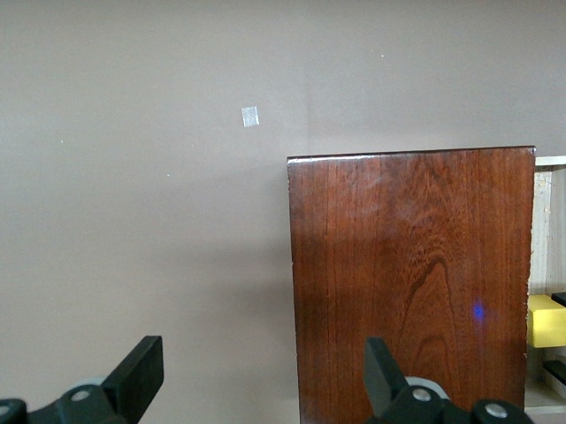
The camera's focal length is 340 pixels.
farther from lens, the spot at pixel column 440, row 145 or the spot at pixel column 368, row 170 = the spot at pixel column 440, row 145
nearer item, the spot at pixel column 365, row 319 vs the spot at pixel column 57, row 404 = the spot at pixel column 57, row 404
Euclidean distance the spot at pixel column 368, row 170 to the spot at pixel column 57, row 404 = 31.2cm
